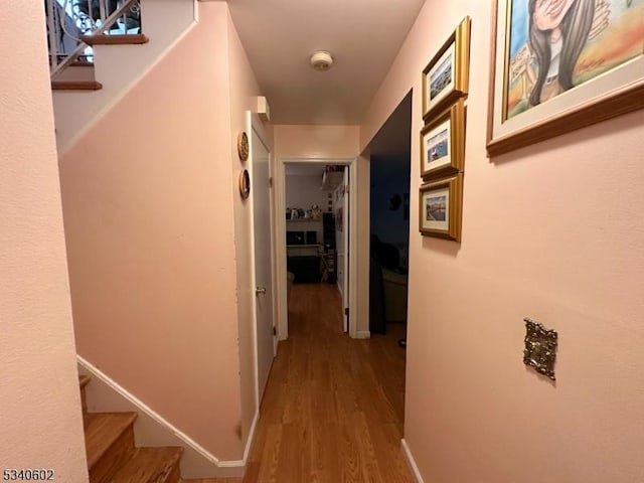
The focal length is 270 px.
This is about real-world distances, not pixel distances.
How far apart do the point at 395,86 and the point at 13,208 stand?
185 cm

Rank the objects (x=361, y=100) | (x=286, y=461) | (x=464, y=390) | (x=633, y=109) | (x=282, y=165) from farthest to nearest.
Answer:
(x=282, y=165), (x=361, y=100), (x=286, y=461), (x=464, y=390), (x=633, y=109)

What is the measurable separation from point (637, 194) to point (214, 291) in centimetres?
147

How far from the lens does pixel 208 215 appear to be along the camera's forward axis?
1.35 metres

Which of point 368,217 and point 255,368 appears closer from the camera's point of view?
point 255,368

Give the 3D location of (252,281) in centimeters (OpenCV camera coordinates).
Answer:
(-45, 25, 173)

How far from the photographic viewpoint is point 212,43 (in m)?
1.29

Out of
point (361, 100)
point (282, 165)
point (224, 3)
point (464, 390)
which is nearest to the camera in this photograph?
point (464, 390)

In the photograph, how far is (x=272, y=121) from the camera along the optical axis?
9.10 ft

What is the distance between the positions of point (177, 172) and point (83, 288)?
2.53ft

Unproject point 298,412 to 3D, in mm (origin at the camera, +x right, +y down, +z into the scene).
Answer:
(-176, 1267, 2016)

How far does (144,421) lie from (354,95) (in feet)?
8.48

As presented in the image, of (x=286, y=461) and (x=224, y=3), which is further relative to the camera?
(x=286, y=461)

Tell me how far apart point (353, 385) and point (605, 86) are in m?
2.40

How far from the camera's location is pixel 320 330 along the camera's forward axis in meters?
3.46

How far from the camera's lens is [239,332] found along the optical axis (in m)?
1.45

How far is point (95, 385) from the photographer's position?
1.43m

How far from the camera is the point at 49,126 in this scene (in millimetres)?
559

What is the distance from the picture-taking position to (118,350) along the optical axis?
4.68 ft

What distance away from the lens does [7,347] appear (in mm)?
473

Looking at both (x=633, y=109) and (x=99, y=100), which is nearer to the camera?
(x=633, y=109)

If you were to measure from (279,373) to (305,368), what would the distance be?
25 centimetres

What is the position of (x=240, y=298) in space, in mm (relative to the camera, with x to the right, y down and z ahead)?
(-440, 309, 1473)
